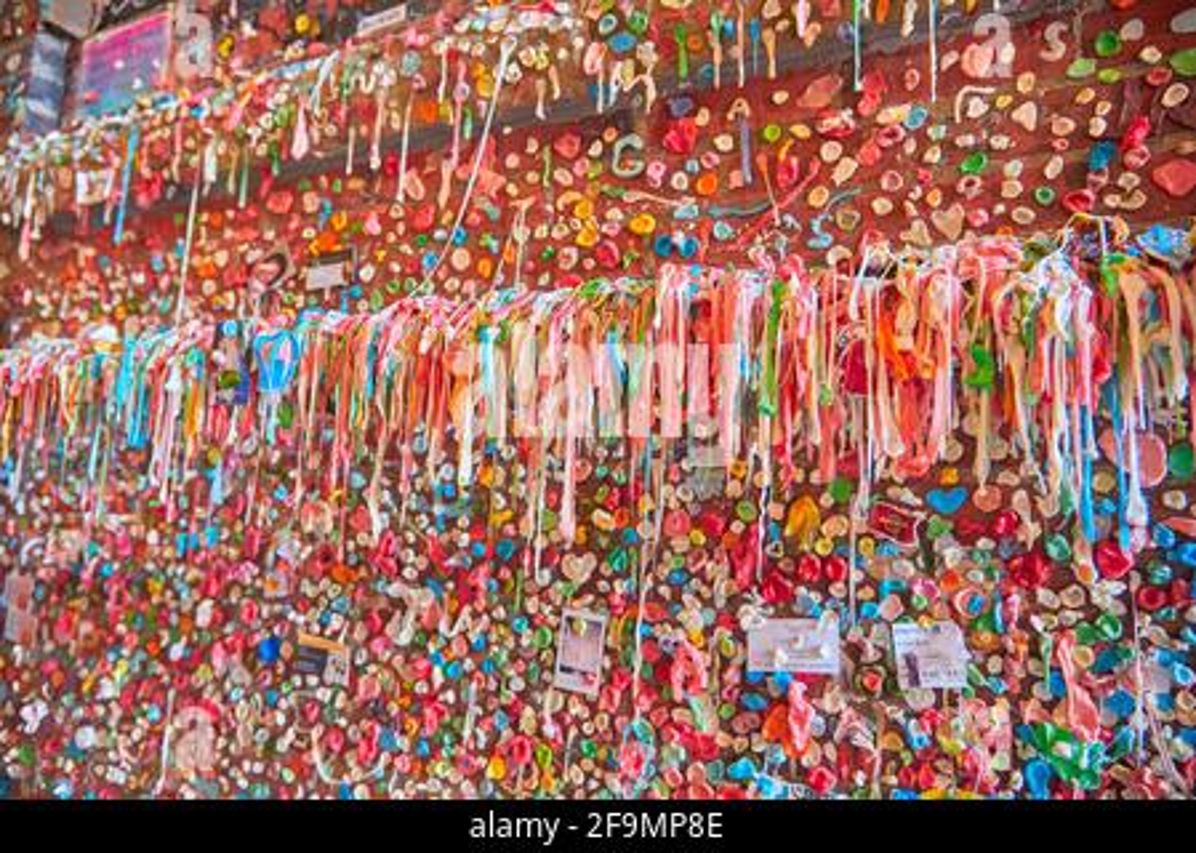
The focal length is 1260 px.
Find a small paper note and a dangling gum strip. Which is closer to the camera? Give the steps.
Small paper note: pixel (795, 646), depth ≈ 140.0 cm
Dangling gum strip: pixel (1133, 395), depth ≈ 113.0 cm
Compare the depths: 113.0 < 140.0
Answer: dangling gum strip
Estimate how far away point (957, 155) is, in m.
1.398
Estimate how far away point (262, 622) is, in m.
1.752
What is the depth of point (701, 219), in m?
1.528
